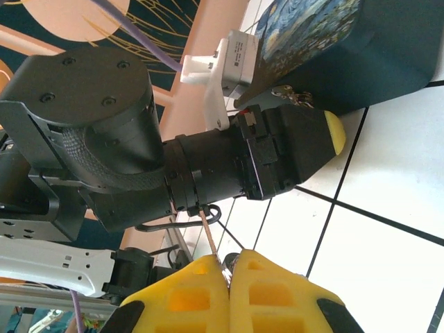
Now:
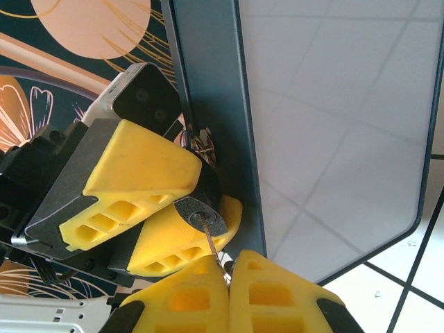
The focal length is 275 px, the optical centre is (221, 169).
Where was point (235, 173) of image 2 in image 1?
moved
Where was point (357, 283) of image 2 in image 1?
[301, 209]
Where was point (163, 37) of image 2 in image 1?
[145, 18]
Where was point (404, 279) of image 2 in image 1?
[332, 196]
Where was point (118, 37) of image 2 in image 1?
[100, 19]
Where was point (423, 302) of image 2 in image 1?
[343, 210]
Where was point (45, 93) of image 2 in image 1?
hidden
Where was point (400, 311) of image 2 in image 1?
[328, 222]
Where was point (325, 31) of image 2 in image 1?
out of view
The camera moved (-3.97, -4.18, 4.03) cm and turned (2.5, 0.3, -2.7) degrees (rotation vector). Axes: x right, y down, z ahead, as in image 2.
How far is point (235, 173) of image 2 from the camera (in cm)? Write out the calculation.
Same point in image 1: it moved, so can't triangulate
Depth by eye ~ 12.5 cm
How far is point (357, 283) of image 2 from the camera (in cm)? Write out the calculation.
Same point in image 1: (301, 209)
Lens distortion: small
Without the rotation = (301, 209) rotated by (-2.5, -0.3, 2.7) degrees = (298, 225)
Shift in x = 298 - 357 = -59 px
Pixels from centre = 298 - 221 = 77 px
Depth = (focal length * move right - pixels from centre * move ahead) / shift = (275 * (-3.97) - 77 * 4.03) / (-59) = (-1091.75 - 310.31) / (-59) = -1402.06 / (-59) = 23.8 cm
